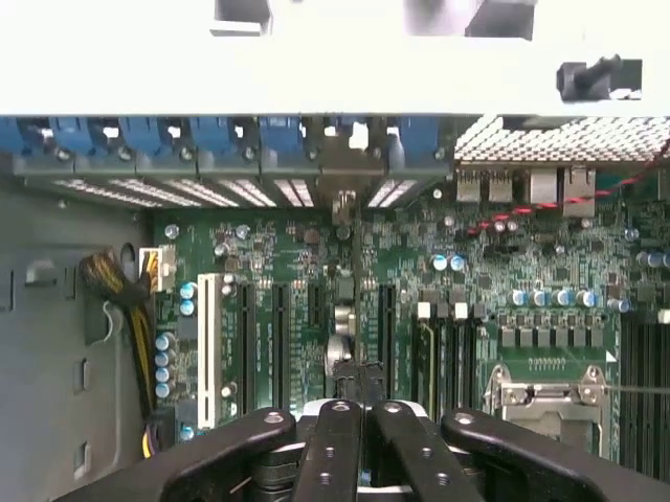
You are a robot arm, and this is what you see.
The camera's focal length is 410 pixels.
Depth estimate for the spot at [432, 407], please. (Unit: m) 0.236 metres
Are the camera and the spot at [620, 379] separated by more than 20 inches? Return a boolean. False
